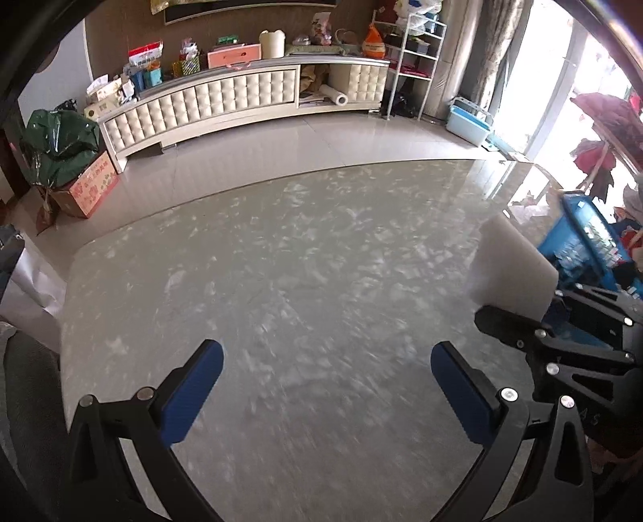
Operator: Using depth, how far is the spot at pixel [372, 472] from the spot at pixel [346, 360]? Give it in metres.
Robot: 0.100
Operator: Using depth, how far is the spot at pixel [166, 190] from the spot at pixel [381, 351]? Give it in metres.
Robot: 1.096
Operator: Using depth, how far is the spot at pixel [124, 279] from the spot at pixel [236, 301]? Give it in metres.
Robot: 0.146
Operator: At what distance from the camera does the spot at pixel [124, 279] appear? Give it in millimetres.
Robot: 209
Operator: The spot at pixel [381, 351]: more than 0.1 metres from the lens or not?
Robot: yes
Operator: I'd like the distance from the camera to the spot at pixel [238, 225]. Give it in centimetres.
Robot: 25.9
